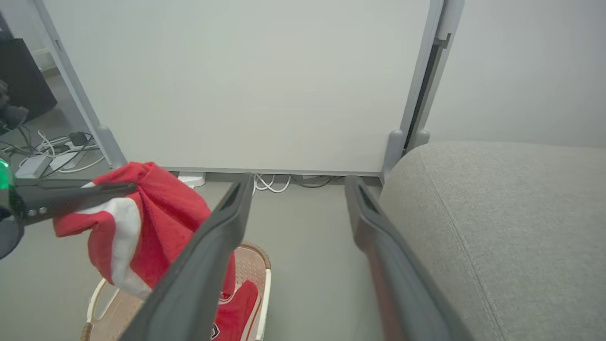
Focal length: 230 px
> What depth would a depth sensor at the camera report for the spot at pixel [100, 320]?
36.6 centimetres
> If you measured straight from the spot at pixel [61, 324] to the spot at pixel [445, 135] with a ruler, what would you get?
109.3 centimetres
> Estimate how far from the lens the spot at pixel [445, 135] is.
68.8 centimetres
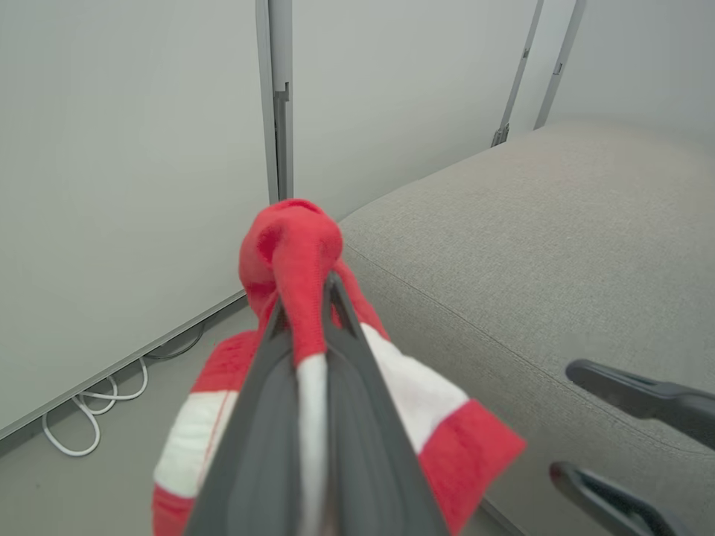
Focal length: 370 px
> What depth would a depth sensor at the camera report for the spot at pixel [555, 429]?
37.9 centimetres
> If you measured straight from the spot at pixel [646, 234] to the spot at pixel [243, 448] with a ruler, what would you get?
65.0 centimetres
> Estimate how far from the lens the spot at pixel [416, 40] is.
86.6 centimetres
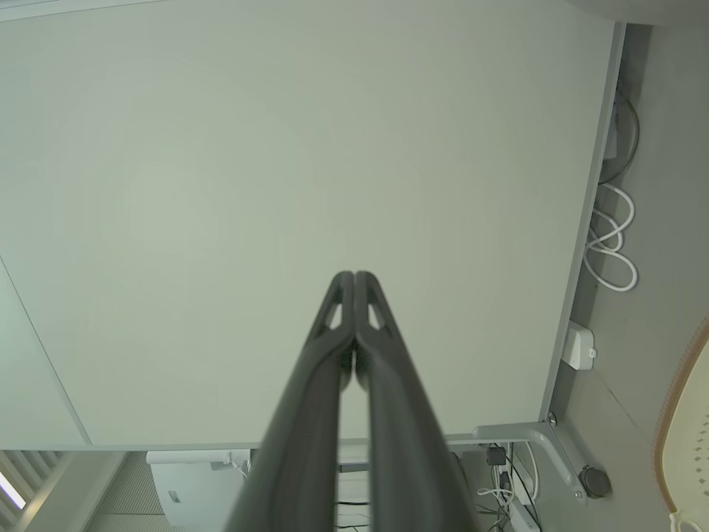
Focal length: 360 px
> What depth would a depth sensor at the camera report for the spot at pixel [96, 329]?
76.3 centimetres
> If you measured straight from the spot at pixel [707, 441] to the spot at pixel [571, 74] with a ruler, what would you get?
54.9 centimetres
> Estimate how far from the lens the spot at pixel [571, 74] is.
56.6 centimetres
